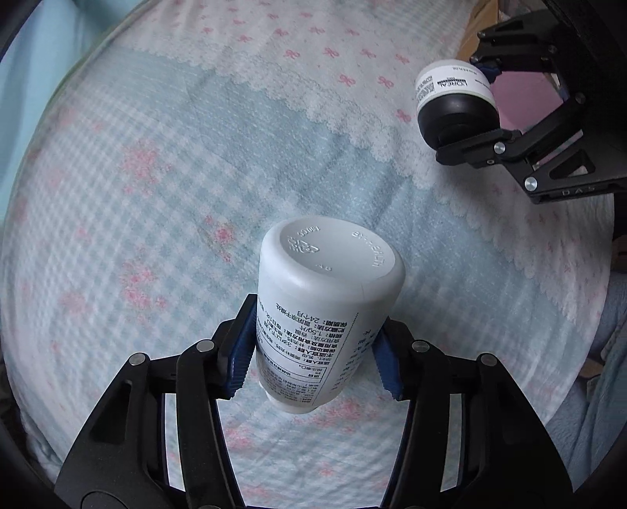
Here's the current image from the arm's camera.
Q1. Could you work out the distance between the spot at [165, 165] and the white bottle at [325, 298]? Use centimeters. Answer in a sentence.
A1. The estimated distance from the white bottle at [325, 298] to the spot at [165, 165] is 18.1cm.

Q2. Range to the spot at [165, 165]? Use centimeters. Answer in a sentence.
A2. The estimated depth of the spot at [165, 165] from the camera is 16.8cm.

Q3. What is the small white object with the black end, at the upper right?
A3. A small jar with a black lid

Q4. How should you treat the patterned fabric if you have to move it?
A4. Pinch it gently and avoid snagging the lace

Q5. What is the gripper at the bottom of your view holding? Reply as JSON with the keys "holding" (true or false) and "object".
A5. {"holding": true, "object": "white bottle"}

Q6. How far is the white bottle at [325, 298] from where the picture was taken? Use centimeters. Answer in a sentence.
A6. The distance from the camera to the white bottle at [325, 298] is 6.7cm.

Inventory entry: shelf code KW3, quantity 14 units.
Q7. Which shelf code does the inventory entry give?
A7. The inventory entry gives the shelf code KW3.

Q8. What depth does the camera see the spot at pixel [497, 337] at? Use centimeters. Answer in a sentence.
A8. The camera is separated from the spot at pixel [497, 337] by 18.0cm.

